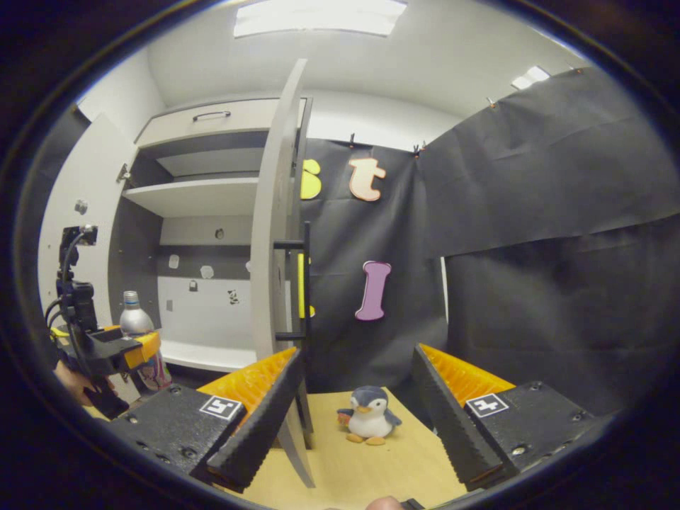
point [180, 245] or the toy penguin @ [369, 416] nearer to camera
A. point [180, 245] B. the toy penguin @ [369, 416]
B. the toy penguin @ [369, 416]
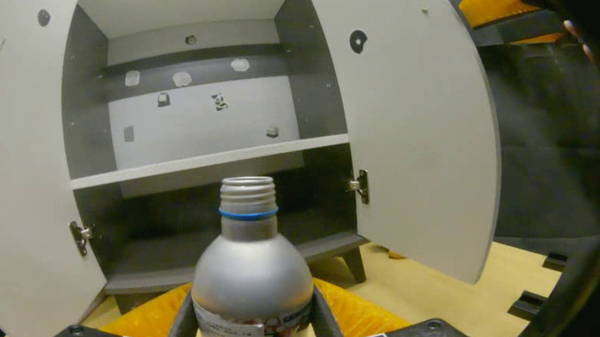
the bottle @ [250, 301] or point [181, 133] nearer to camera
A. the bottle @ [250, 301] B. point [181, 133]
A. the bottle @ [250, 301]
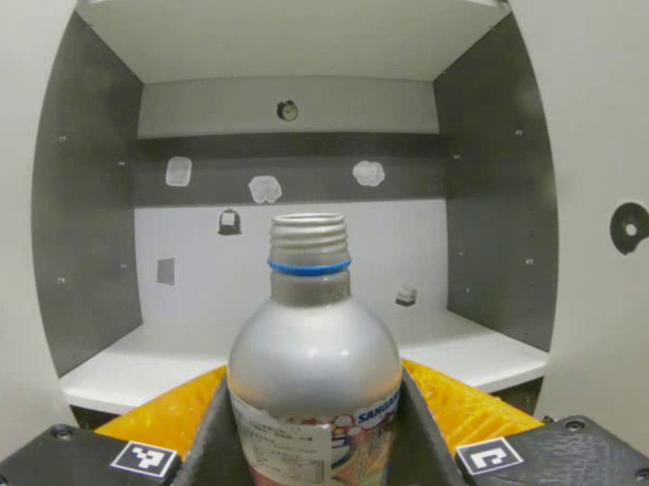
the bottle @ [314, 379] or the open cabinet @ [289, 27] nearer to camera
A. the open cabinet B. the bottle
B. the bottle
